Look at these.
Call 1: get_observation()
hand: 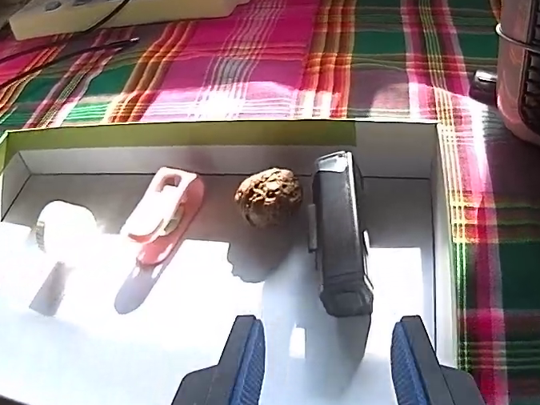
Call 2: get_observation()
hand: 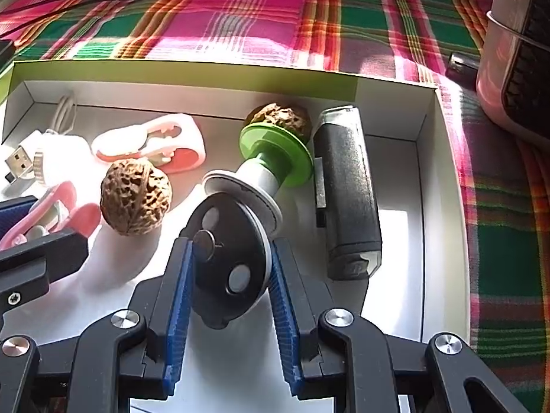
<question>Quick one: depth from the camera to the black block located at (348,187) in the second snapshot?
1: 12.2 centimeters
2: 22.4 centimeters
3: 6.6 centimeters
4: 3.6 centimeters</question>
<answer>1: 12.2 centimeters</answer>
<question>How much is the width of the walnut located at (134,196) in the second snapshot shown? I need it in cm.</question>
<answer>2.8 centimeters</answer>
